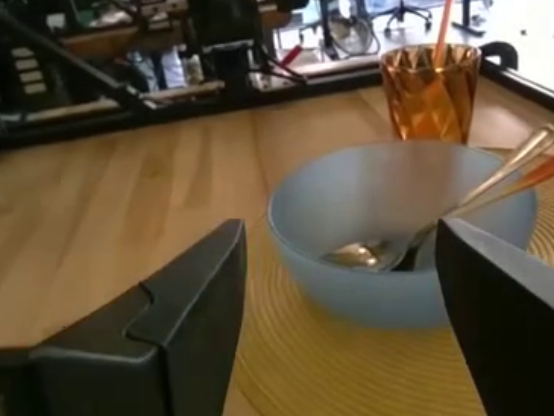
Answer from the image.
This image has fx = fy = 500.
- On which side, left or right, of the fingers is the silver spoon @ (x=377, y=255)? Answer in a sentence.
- In this image, the silver spoon @ (x=377, y=255) sits on the gripper's right.
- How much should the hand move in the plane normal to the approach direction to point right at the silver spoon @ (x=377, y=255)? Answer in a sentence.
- The alignment correction needed for the silver spoon @ (x=377, y=255) in the gripper's frame is 4.0 cm to the right and 13.5 cm down.
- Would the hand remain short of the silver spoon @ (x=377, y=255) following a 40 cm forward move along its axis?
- Nope
